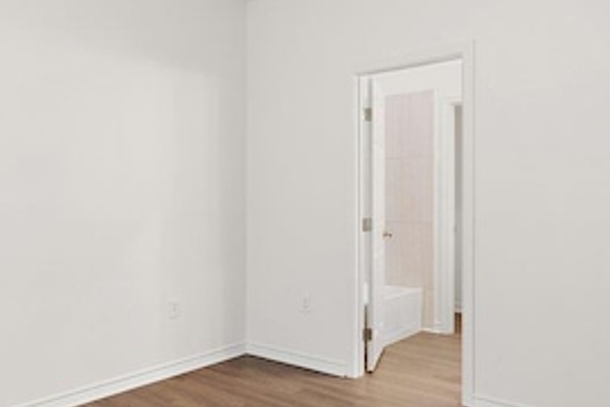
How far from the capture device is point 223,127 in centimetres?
432

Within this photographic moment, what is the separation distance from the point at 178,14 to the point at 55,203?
5.49 feet

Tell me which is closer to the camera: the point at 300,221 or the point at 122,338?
the point at 122,338

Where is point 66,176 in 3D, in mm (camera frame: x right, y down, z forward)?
(-1456, -163, 3208)

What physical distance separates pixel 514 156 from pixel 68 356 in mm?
2841

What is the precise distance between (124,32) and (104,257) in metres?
1.48

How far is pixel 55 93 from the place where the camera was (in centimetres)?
316

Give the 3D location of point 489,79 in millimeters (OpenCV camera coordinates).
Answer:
(1024, -711, 3380)

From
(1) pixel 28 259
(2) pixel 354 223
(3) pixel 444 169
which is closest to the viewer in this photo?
(1) pixel 28 259

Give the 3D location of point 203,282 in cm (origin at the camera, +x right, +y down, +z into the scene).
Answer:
(-79, 59, 413)

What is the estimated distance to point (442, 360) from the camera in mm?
4463

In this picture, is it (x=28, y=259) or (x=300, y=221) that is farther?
(x=300, y=221)

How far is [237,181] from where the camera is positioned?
4.43 meters

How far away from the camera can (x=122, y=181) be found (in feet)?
11.6

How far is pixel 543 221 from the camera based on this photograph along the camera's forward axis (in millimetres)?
3216

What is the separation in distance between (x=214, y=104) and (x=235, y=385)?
2.07 m

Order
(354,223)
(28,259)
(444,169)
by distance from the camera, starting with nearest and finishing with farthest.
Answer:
1. (28,259)
2. (354,223)
3. (444,169)

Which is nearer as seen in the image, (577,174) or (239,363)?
(577,174)

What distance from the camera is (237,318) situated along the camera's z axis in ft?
14.5

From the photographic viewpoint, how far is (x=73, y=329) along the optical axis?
127 inches

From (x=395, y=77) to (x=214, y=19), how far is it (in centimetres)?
221

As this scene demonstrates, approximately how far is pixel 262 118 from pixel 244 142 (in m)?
0.25

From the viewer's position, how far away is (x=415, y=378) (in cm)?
399
